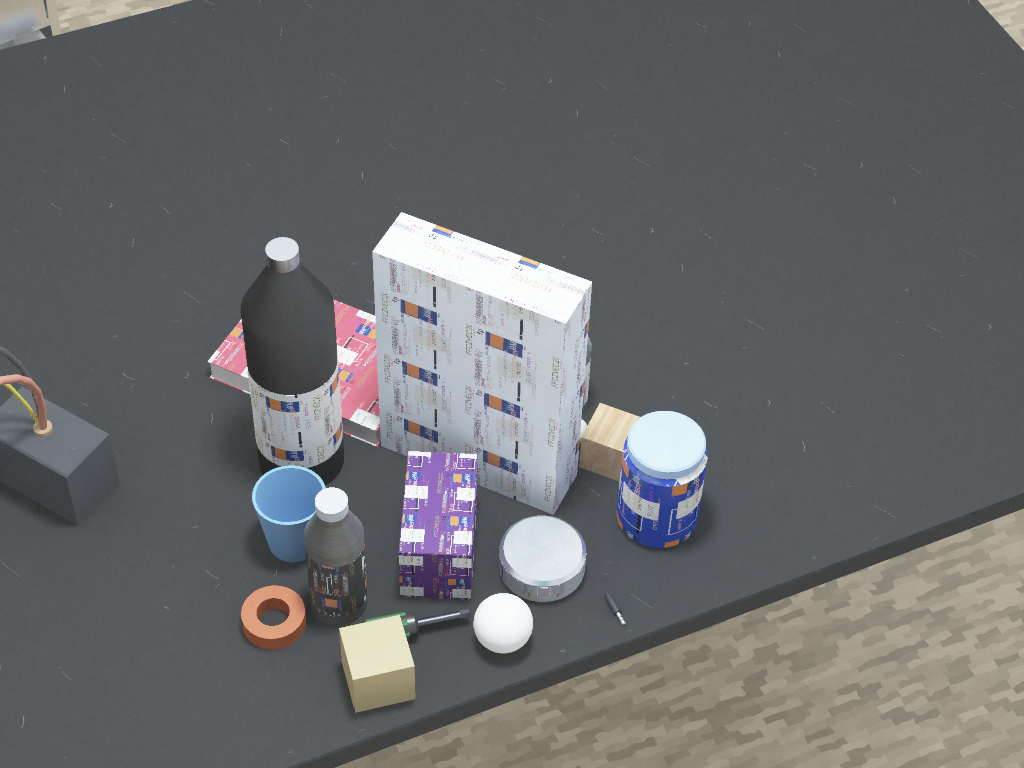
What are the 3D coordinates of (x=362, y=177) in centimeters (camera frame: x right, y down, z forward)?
(-17.4, -24.0, 234.0)

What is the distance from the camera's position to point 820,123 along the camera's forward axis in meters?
2.418

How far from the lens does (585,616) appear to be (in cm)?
195.6

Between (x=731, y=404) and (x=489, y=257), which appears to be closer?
(x=489, y=257)

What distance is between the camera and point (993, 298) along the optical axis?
224.0cm

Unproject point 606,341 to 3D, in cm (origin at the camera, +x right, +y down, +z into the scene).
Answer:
(10.3, -4.6, 218.6)

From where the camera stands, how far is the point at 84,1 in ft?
12.495

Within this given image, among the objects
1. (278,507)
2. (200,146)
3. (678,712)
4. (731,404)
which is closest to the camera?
(278,507)

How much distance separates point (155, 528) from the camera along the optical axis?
2.012m

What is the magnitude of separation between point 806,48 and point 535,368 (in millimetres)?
822

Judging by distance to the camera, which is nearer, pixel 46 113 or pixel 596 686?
pixel 46 113

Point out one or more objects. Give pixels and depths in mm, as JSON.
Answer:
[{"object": "bottle", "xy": [335, 560], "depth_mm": 1860}]

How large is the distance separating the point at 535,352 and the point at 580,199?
19.83 inches

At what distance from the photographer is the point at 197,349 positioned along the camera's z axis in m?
2.165

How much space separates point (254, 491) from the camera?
6.390 ft

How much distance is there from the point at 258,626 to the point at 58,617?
0.198 meters

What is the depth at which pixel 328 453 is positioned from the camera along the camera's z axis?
2017 mm

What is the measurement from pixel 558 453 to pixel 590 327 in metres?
0.274
